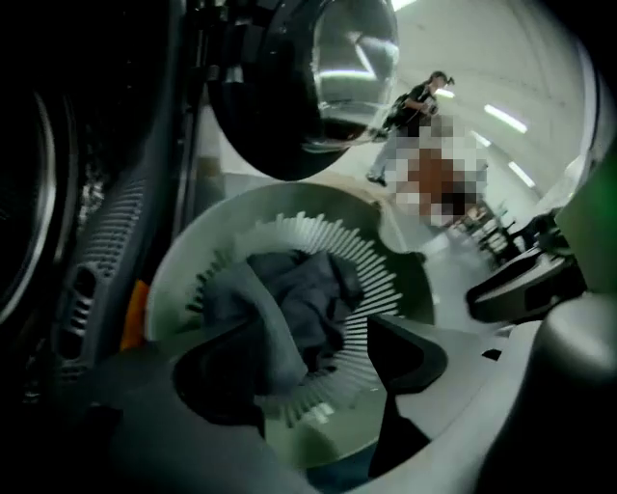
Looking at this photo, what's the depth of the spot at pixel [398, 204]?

Depth: 121.9 cm.

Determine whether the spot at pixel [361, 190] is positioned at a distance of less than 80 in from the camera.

Yes

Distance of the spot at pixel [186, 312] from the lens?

The depth is 12.9 cm.

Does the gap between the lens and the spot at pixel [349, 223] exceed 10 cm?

Yes

